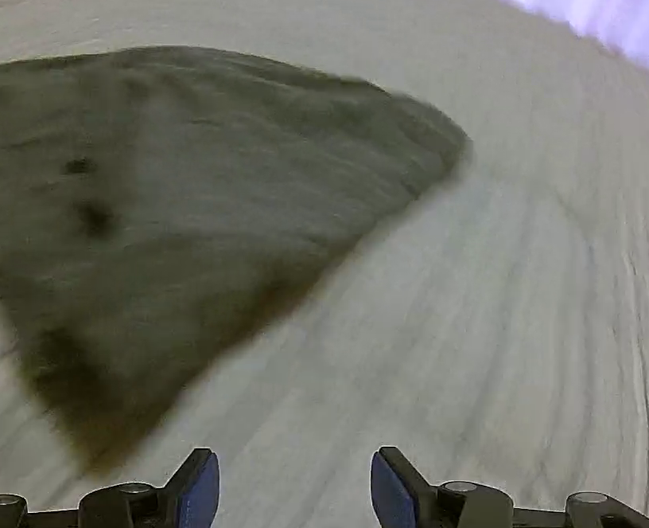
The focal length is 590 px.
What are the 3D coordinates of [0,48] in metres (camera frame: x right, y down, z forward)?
(-0.262, -0.186, 0.416)

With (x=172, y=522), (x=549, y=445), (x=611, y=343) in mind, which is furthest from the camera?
(x=611, y=343)

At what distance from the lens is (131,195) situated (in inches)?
11.59

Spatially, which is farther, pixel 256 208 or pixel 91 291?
pixel 256 208

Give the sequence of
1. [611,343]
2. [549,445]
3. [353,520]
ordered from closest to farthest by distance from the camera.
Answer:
[353,520] < [549,445] < [611,343]

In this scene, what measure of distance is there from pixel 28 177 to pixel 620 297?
393mm

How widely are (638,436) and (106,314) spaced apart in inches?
10.74

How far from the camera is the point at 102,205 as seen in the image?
0.28 meters

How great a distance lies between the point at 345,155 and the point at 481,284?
12.8 centimetres

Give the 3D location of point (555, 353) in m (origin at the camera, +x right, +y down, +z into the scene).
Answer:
(0.129, 0.047, 0.309)

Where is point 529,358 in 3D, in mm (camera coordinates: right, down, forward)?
(108, 48, 297)

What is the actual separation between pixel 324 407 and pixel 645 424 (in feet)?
0.64

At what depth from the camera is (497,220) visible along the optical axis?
41.4 centimetres

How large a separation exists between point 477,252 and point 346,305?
126 millimetres

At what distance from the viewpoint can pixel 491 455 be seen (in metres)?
0.24

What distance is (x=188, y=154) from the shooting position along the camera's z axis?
341 mm

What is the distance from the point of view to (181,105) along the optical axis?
1.269ft

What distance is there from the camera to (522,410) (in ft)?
0.86

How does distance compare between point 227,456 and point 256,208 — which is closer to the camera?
point 227,456

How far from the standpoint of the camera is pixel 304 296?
0.890 ft

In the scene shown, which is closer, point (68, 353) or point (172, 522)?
point (172, 522)

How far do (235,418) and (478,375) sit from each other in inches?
4.89

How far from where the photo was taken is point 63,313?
0.22m
